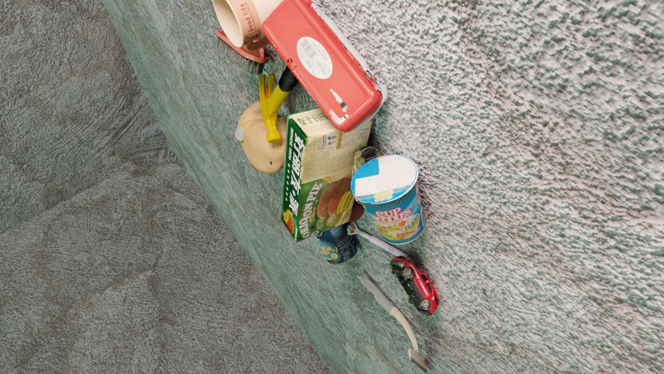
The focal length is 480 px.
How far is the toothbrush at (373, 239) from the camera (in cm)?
93.3
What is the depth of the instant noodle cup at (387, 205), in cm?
69.7
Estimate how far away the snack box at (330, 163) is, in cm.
76.9
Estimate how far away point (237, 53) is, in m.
0.87
